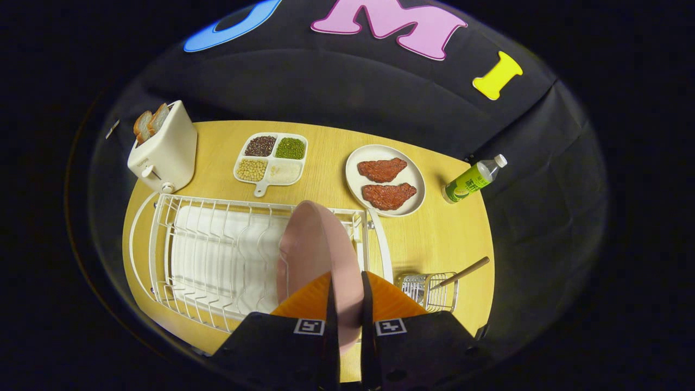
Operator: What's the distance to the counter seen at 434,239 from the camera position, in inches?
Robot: 15.0 in
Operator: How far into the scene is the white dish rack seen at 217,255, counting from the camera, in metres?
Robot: 0.245 m
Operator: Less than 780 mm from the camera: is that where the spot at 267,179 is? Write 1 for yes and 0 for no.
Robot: 1
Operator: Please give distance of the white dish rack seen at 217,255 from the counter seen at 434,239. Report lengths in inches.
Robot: 18.3 in
